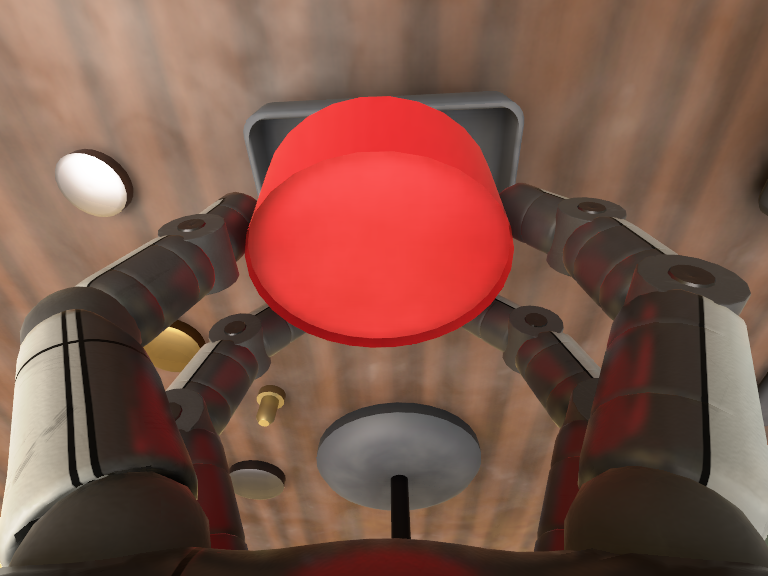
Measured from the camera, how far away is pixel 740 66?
192 millimetres

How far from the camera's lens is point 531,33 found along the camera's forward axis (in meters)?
0.185

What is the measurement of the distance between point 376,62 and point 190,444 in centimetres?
17.9

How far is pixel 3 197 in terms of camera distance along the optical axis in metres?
0.230

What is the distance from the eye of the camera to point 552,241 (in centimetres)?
10.8

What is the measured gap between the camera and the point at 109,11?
7.08 inches

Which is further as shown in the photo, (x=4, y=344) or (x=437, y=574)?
(x=4, y=344)

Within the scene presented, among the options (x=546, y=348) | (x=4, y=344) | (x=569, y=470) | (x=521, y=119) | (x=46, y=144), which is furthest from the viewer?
(x=4, y=344)

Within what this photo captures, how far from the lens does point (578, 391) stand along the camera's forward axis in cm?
9.9

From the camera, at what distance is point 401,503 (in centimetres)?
33.3

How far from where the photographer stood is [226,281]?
0.347 feet

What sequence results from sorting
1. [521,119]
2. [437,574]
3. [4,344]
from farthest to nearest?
1. [4,344]
2. [521,119]
3. [437,574]

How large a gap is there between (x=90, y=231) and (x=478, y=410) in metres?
0.306

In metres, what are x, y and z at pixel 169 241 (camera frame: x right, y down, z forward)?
(-0.050, -0.011, 0.093)

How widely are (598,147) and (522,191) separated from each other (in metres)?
0.132

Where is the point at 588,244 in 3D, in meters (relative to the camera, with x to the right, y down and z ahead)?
(0.047, -0.010, 0.093)

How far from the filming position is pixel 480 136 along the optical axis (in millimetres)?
195

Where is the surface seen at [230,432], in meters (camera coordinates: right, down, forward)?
(-0.136, 0.128, 0.357)

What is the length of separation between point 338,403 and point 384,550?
0.308 meters

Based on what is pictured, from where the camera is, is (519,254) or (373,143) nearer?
(373,143)

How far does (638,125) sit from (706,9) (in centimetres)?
5.1

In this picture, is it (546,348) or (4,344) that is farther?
(4,344)

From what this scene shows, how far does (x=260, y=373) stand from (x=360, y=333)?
0.035 m
